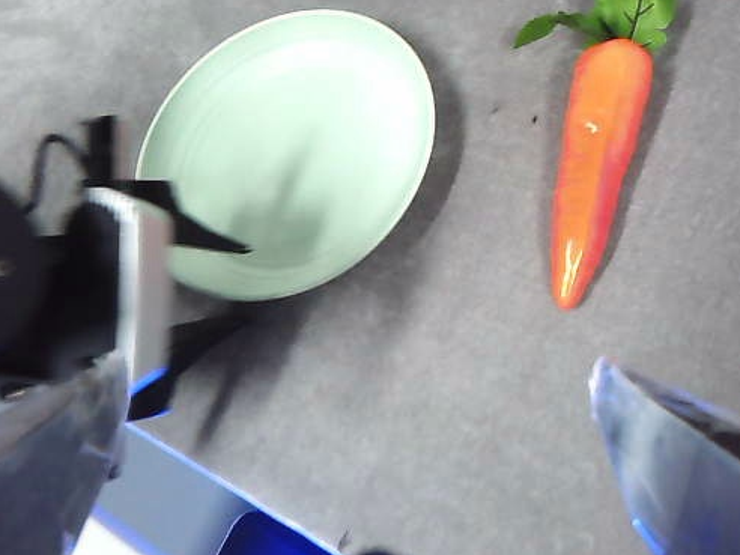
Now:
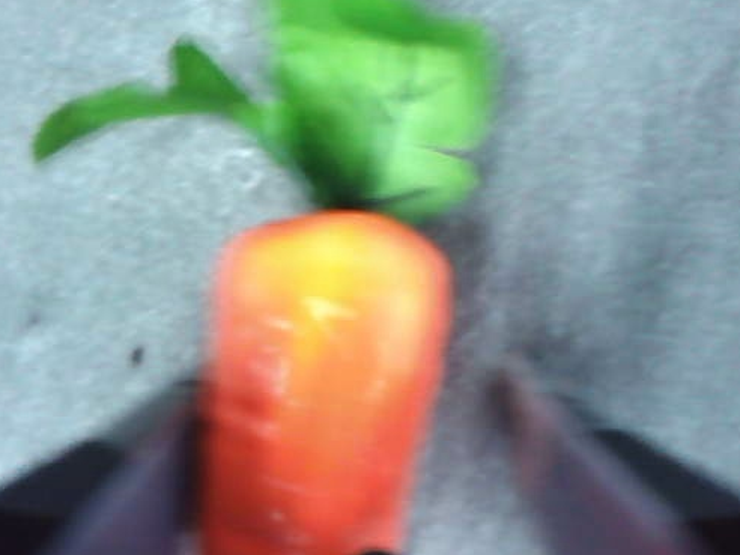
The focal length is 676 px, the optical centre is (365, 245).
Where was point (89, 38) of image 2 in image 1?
[518, 18]
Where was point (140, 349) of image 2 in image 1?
[536, 116]
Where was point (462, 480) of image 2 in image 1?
[662, 152]
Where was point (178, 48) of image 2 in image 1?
[559, 12]
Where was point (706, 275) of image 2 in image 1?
out of view
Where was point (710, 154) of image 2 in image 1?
out of view
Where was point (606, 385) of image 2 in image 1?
[723, 119]
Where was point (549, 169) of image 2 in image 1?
[704, 49]
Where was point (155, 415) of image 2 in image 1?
on the gripper
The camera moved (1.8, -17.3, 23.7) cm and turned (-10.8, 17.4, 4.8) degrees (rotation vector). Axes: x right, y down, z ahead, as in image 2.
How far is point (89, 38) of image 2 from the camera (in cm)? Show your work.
Same point in image 1: (518, 18)
Lens distortion: small
Without the rotation = (518, 18) rotated by (10.8, -17.4, -4.8) degrees = (287, -134)
Disparity in x = 287 - 89 = 198 px
Pixels from centre = 287 - 365 = -78 px
Depth = (focal length * move right - pixels from centre * move ahead) / disparity = (676 * 1.8 - (-78) * 23.7) / 198 = (1216.8 - (-1848.6)) / 198 = 3065.4 / 198 = 15.5 cm
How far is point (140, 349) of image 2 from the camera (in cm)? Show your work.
Same point in image 1: (536, 116)
Lens distortion: small
Without the rotation = (536, 116) rotated by (10.8, -17.4, -4.8) degrees = (313, -24)
Disparity in y = -24 - 349 = -373 px
Pixels from centre = -24 - 245 = -269 px
Depth = (focal length * move down - pixels from centre * move ahead) / disparity = (676 * (-17.3) - (-269) * 23.7) / (-373) = (-11694.8 - (-6375.3)) / (-373) = -5319.5 / (-373) = 14.3 cm
